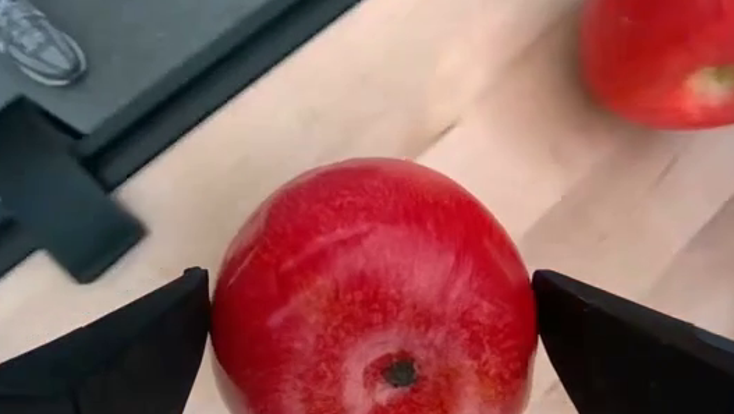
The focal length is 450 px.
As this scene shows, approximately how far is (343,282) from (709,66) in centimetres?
12.0

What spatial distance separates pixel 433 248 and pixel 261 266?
0.033 metres

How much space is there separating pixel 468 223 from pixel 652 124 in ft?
0.319

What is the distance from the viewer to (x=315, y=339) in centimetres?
7.8

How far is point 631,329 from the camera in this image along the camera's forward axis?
7.8 centimetres

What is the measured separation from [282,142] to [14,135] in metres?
0.079

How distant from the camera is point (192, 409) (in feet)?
0.431

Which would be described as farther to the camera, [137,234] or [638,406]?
[137,234]

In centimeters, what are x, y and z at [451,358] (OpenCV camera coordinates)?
(1.5, 2.8, 8.2)

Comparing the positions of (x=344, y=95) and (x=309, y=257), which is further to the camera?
(x=344, y=95)

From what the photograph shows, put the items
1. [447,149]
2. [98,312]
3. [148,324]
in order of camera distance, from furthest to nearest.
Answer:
[447,149] > [98,312] > [148,324]

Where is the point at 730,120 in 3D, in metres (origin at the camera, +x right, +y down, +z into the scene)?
(0.107, -0.025, 0.139)

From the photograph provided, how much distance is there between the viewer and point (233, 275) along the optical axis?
8.9 centimetres

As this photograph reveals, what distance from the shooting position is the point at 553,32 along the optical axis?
0.167 meters

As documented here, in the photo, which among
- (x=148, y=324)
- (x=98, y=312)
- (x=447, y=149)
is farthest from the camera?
(x=447, y=149)

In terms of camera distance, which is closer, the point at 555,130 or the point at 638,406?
the point at 638,406

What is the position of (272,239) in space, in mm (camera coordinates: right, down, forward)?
(-19, 6, 86)

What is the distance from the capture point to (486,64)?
0.526ft

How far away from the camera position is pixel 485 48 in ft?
0.528

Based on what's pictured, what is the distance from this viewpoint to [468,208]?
94 millimetres

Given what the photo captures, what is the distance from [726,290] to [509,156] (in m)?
0.096

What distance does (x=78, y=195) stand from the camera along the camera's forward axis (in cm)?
12.4
